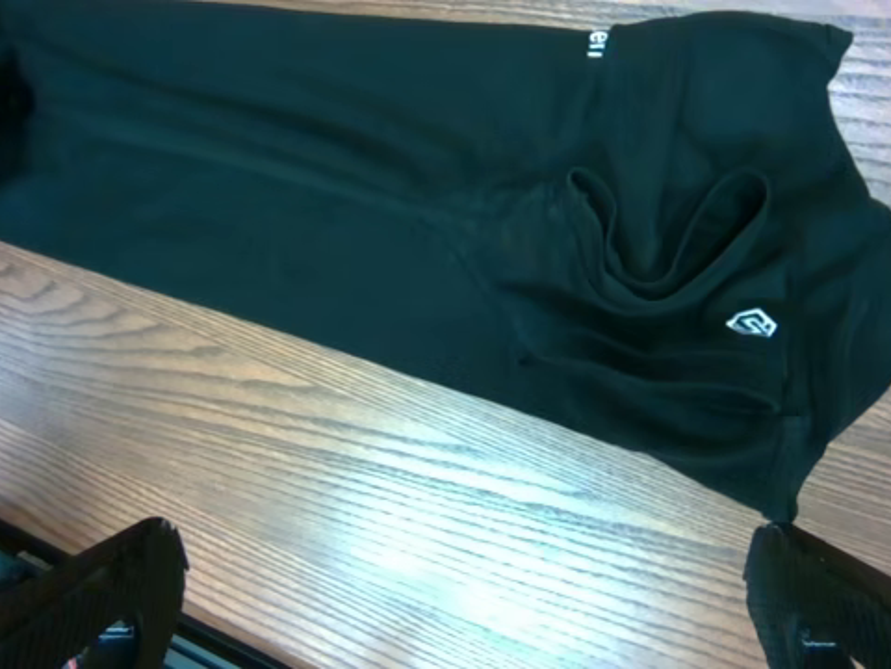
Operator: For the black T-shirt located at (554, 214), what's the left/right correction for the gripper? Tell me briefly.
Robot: Maybe 46 millimeters right.
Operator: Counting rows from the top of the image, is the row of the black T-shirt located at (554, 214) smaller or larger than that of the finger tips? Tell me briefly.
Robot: The row number is smaller for the black T-shirt located at (554, 214).
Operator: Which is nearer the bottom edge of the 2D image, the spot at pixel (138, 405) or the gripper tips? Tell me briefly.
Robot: The gripper tips are closer to the bottom edge than the spot at pixel (138, 405).
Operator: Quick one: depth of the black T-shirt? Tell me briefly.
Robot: Looks like 323 millimeters.
